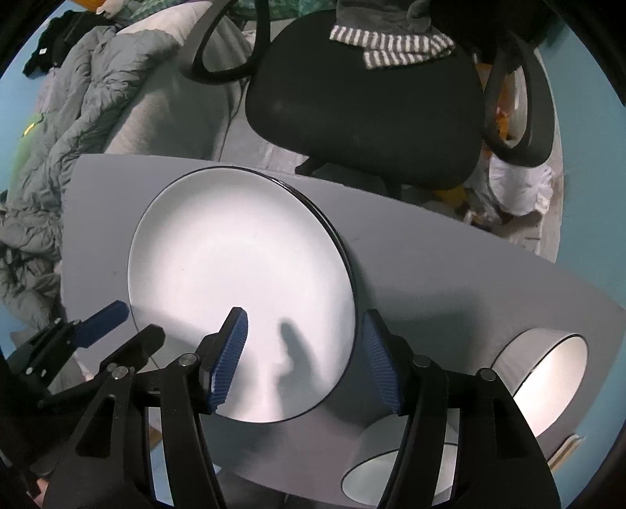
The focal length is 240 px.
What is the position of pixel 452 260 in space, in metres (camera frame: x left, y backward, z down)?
(-0.107, -0.150, 0.004)

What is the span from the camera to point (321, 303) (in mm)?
141

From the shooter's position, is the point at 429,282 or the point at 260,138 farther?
the point at 260,138

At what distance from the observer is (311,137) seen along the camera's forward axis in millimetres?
389

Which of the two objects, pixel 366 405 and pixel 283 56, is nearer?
pixel 366 405

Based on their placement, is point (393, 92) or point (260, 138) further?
point (260, 138)

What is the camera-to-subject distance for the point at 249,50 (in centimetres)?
74.9

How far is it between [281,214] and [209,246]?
0.063 m

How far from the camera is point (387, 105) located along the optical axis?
343 mm

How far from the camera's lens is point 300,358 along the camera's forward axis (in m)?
0.149

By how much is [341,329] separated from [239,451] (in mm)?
234

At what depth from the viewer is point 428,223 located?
0.151 metres

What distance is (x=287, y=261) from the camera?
151mm

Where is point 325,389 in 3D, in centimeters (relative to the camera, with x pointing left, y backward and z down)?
(-1.3, -12.6, 7.9)

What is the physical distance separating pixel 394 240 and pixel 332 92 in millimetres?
346

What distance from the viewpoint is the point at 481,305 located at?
147mm

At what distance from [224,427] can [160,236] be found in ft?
0.712

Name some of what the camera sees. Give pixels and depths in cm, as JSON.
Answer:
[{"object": "grey table", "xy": [450, 274], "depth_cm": 15.1}, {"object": "black office chair", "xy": [364, 98], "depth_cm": 35.0}, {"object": "white plate", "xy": [243, 255], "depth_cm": 16.2}]
